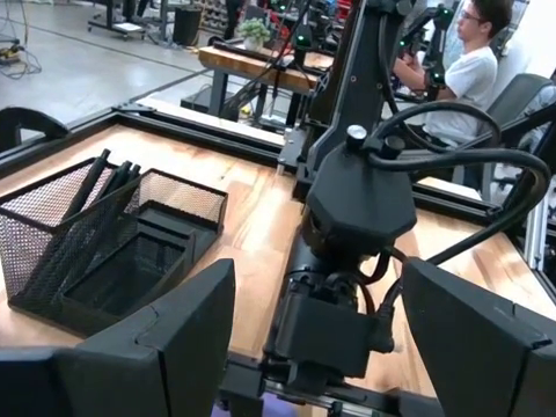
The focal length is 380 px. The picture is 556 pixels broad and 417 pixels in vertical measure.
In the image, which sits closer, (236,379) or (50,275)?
(236,379)

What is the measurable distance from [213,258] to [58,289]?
159 mm

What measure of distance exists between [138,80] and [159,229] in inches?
154.79

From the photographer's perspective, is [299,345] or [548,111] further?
[548,111]

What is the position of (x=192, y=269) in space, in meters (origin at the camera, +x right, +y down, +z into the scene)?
(-0.091, 0.066, 0.407)

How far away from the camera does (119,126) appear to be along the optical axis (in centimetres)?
68.8

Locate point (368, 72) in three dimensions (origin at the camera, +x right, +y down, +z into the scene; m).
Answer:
(0.076, -0.114, 0.312)

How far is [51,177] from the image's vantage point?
304mm

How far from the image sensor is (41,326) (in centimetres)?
31.0

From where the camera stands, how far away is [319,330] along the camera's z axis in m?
0.213

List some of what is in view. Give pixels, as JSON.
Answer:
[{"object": "black mesh organizer", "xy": [103, 250]}]

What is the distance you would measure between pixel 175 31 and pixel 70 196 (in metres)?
5.504

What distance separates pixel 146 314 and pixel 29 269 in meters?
0.273

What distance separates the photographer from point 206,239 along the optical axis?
0.449 metres

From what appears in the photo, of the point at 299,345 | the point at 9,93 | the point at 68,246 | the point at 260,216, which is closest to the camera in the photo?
the point at 299,345

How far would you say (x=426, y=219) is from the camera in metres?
0.635

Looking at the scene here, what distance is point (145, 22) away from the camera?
210.21 inches

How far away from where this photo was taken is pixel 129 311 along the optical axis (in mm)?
326
